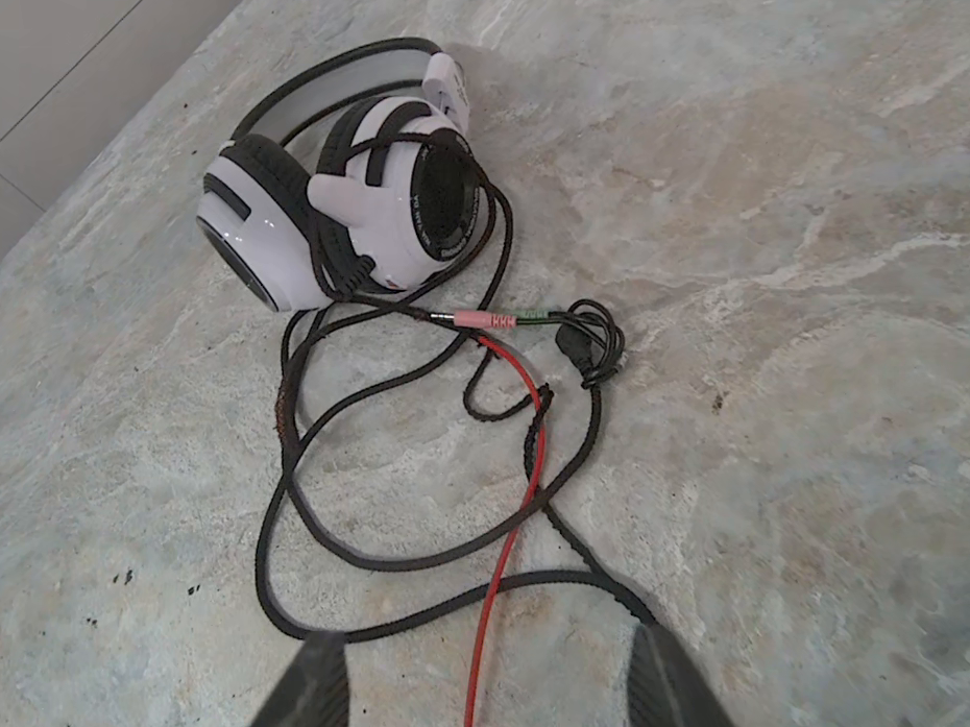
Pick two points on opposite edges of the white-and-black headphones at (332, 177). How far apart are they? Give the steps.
True size: about 14.7 cm
Opposite edges: (199, 204), (469, 150)
Size in the image = sqrt((469 - 199)^2 + (204 - 150)^2) = 275 px
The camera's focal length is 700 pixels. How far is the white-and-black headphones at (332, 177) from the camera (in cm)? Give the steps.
Depth = focal length * true size / size in the image = 700 * 14.7 / 275 = 37.4 cm
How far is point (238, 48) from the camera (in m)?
0.664
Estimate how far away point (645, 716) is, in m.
0.081
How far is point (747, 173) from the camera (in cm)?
37.8
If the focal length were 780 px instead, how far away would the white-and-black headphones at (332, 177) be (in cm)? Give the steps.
Depth = focal length * true size / size in the image = 780 * 14.7 / 275 = 41.7 cm
